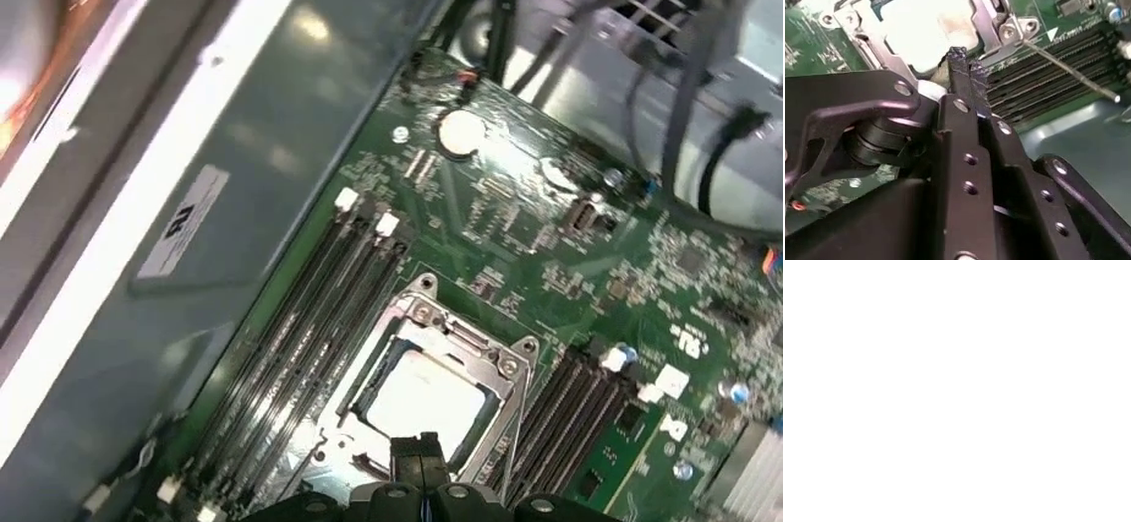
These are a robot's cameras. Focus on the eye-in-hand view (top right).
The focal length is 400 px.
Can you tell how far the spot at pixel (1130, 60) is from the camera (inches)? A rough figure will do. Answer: It's roughly 8 in from the lens.
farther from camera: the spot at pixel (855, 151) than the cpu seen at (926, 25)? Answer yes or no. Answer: No
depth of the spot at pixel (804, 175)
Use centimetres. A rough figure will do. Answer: Depth: 9 cm.
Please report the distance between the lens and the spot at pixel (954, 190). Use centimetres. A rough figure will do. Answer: Depth: 8 cm.
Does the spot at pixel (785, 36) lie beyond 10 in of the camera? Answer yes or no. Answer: No
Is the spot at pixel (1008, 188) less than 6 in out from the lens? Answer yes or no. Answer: Yes
